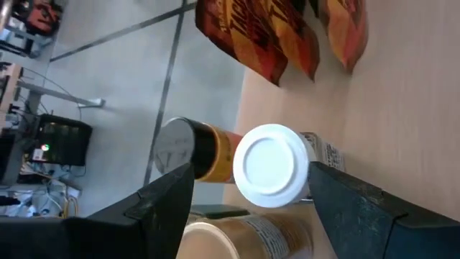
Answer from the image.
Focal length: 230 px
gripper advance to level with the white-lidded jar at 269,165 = 1.0 cm
